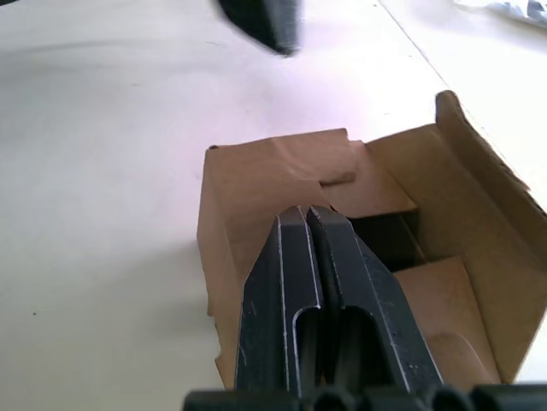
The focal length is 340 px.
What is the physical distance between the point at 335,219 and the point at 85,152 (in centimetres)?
16.2

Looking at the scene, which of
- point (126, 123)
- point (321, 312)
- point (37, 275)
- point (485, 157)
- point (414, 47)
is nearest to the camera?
point (321, 312)

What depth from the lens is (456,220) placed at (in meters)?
0.098

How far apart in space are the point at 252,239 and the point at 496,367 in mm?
74

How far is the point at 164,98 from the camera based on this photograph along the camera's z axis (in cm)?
22.1

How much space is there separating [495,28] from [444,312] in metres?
0.411

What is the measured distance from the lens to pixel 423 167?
0.113m

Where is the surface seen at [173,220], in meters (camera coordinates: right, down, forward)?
(-0.052, 0.008, 0.172)

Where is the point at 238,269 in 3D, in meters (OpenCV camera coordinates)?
(-0.010, 0.018, 0.094)

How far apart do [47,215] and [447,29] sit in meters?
0.402

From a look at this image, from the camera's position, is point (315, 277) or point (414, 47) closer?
point (315, 277)

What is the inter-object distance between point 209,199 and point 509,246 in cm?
9.0

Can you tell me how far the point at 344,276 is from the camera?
65 millimetres

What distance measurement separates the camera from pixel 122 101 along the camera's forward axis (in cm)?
21.3

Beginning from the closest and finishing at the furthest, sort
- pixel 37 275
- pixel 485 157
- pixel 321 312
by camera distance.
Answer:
pixel 321 312 < pixel 485 157 < pixel 37 275

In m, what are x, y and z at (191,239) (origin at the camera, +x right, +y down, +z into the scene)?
(-0.041, 0.017, 0.168)

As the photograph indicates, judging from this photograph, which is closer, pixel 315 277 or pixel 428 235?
pixel 315 277

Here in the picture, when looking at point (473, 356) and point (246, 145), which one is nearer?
point (473, 356)

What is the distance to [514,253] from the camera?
0.274ft

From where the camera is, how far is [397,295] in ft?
0.207

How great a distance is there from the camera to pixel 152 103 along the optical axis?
0.217m

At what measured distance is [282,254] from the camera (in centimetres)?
7.0

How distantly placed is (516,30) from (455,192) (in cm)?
40.2
